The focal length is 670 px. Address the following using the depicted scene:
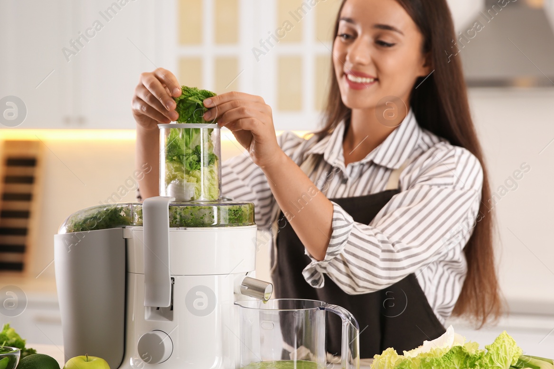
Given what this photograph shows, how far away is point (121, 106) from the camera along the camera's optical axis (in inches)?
108

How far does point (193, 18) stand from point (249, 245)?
6.23 feet

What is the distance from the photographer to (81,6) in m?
2.78

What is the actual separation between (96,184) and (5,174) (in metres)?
0.47

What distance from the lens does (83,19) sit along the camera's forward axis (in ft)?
9.09

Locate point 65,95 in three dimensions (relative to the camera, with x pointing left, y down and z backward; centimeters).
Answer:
(87, -37, -278)

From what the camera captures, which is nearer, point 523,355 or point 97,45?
point 523,355

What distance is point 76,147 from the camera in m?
3.19

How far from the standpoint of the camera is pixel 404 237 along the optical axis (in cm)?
125

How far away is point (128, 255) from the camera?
0.95 metres

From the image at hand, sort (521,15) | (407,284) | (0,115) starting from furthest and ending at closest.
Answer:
(0,115), (521,15), (407,284)

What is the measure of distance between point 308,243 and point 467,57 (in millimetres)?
1574

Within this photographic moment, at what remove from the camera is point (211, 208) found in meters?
0.91

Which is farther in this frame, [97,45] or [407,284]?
[97,45]

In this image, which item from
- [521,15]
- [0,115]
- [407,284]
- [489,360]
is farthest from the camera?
[0,115]

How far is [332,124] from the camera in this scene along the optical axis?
171cm

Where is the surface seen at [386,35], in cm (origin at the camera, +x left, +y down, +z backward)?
(-24, -32, -145)

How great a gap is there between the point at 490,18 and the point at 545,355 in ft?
4.01

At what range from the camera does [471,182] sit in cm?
138

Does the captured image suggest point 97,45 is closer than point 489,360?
No

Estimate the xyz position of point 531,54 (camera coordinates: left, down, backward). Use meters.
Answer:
(-0.92, -0.47, -2.41)

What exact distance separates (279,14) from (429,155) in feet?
4.34

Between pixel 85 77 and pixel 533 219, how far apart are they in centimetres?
188
